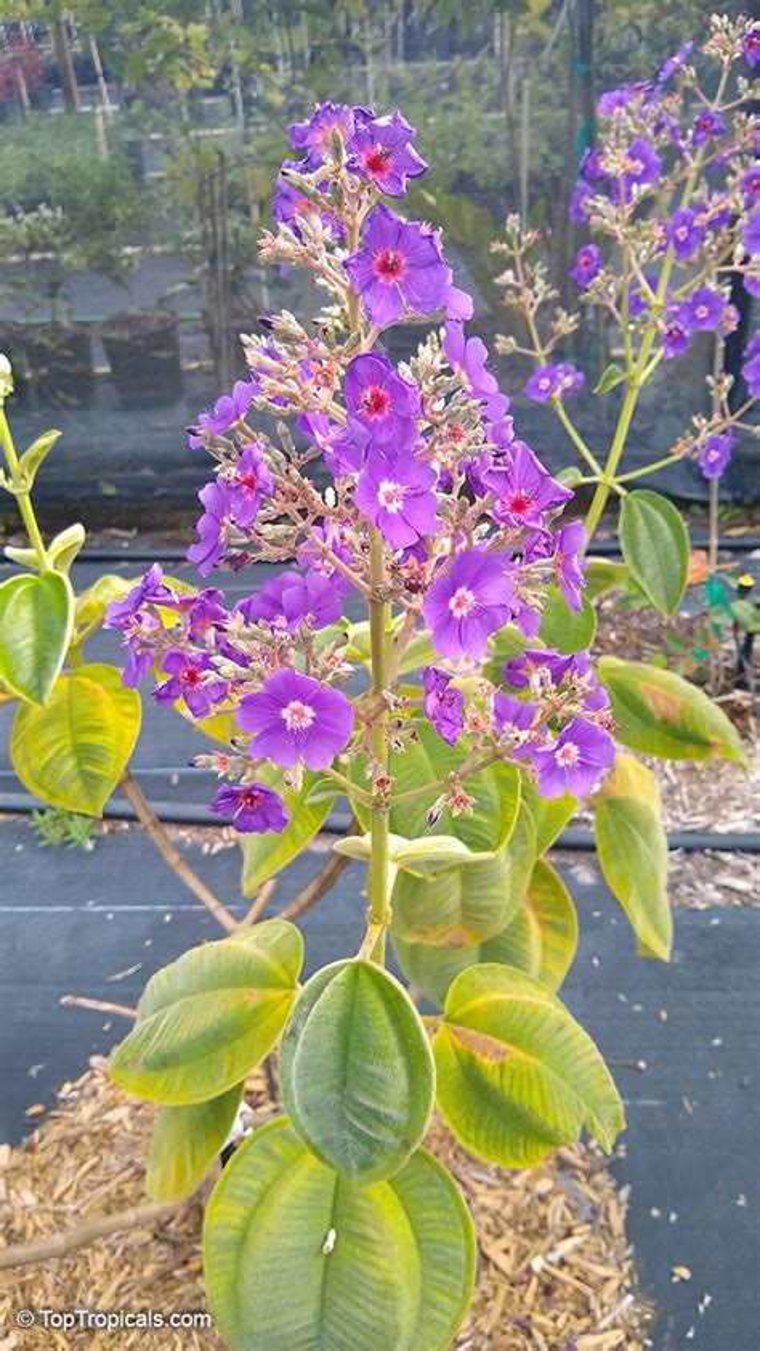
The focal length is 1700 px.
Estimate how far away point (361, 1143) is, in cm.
69.8
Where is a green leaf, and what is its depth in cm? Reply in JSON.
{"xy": [358, 1071], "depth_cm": 71.4}
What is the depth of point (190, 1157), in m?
0.859
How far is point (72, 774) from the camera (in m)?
0.949
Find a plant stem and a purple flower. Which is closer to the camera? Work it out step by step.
Plant stem: pixel (379, 738), depth ≈ 74.8 cm
Purple flower: pixel (398, 268), depth ≈ 64.7 cm
Comparison: 64.7 < 74.8
Answer: purple flower
